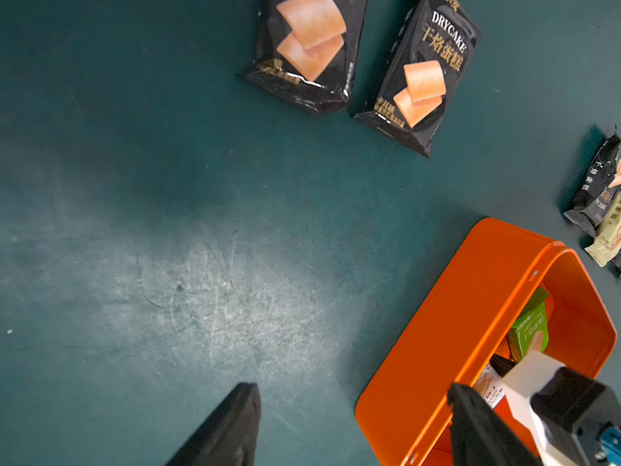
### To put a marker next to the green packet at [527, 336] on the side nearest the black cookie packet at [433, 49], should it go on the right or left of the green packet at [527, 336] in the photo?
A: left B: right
A

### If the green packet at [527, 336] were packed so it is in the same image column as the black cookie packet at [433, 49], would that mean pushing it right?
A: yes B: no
B

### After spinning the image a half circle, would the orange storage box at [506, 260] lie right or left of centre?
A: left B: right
A

